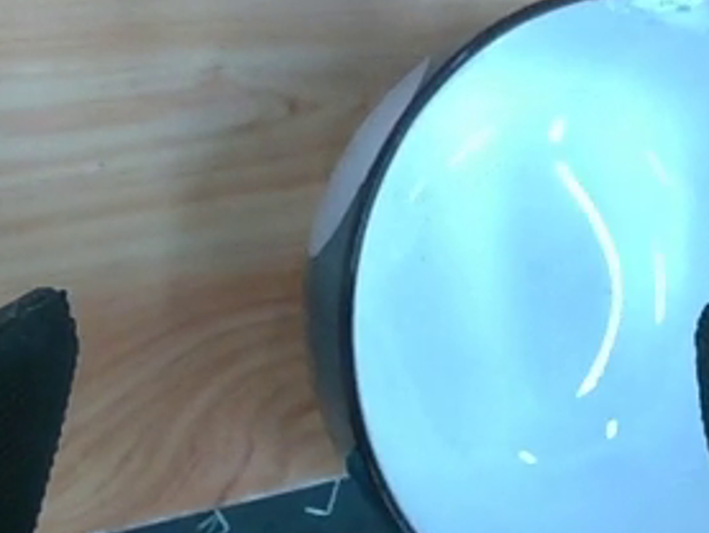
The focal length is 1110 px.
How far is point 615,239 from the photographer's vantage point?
8.46 inches

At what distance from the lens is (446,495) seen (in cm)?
19.0

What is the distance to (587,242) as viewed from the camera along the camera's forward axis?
8.45 inches

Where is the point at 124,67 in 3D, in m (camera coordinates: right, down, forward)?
(-0.047, -0.040, 0.223)

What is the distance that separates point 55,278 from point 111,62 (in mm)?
45

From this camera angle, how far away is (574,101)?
204 mm

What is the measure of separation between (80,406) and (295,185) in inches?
2.46

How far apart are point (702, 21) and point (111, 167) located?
0.117 m

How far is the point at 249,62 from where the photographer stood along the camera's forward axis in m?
0.230

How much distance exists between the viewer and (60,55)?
219 mm

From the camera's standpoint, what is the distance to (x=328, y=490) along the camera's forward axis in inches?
9.67

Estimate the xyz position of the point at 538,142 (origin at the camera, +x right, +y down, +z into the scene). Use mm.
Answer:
(35, -24, 208)

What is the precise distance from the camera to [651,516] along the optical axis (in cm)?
20.4

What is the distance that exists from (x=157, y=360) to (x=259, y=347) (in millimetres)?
21

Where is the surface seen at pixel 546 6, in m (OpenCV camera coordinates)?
(0.032, -0.043, 0.181)

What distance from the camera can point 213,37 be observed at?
22.8 cm
